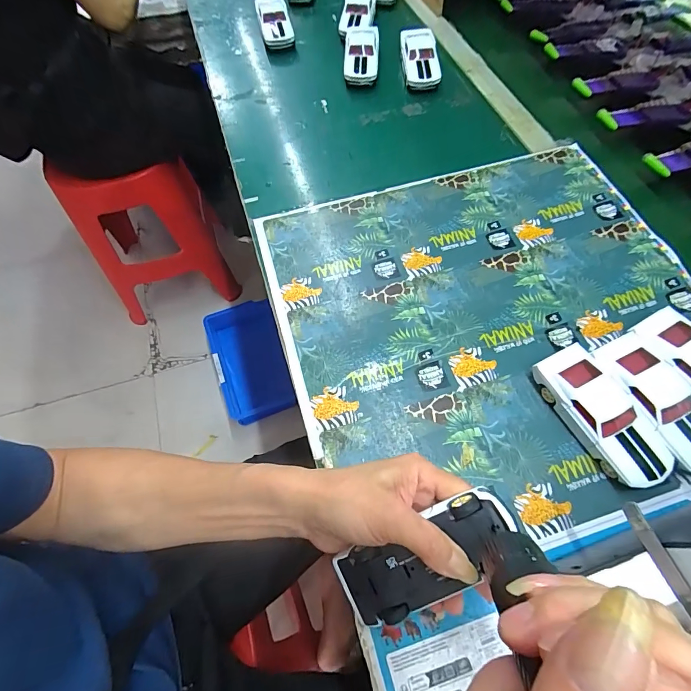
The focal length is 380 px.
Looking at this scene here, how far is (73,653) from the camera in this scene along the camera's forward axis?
0.29 meters

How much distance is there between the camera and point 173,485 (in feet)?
1.02

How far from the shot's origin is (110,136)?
0.87m

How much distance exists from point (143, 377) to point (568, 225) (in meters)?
1.24

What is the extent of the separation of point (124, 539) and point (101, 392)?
3.588 feet

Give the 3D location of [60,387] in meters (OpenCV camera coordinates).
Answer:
(-0.909, 0.134, 1.237)

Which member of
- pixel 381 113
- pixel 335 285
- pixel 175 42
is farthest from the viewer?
pixel 175 42

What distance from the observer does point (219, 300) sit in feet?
4.37

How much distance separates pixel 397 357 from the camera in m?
0.39

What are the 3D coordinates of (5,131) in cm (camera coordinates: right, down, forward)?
(-71.4, -44.9, 82.9)

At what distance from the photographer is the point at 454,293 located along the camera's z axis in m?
0.42

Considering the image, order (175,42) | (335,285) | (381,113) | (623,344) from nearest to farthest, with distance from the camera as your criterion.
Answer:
(623,344) → (335,285) → (381,113) → (175,42)

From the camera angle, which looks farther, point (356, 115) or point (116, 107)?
point (116, 107)

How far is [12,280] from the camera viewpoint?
4.935ft

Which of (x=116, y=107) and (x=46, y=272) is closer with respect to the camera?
(x=116, y=107)

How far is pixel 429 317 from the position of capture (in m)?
0.41

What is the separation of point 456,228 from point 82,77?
85.1 cm

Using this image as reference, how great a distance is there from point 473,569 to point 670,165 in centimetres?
55.2

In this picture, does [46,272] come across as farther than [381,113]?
Yes

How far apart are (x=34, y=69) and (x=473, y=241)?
92.2 cm

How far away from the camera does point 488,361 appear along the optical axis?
383 mm

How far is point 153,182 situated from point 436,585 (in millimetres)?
1033

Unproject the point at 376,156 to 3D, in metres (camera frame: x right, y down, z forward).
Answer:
(0.046, -0.269, 0.548)
